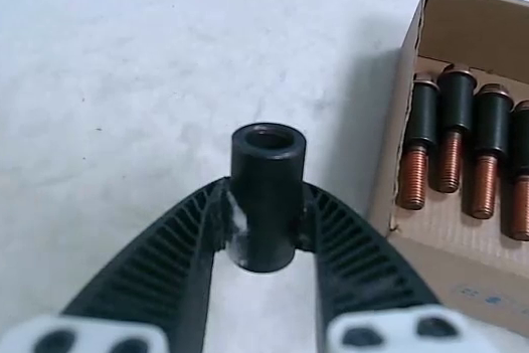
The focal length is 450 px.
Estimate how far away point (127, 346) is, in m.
0.072
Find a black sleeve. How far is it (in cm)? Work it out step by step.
Position in the image: (268, 184)
Edges: (262, 273), (269, 123)
Apparent span = sqrt((269 - 262)**2 + (273 - 123)**2) = 150 px
Physical span ~ 4.2 cm
Depth = focal length * physical span / apparent span = 450 * 4.2 / 150 = 12.6 cm
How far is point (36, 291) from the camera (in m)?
0.181
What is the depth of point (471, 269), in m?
0.155
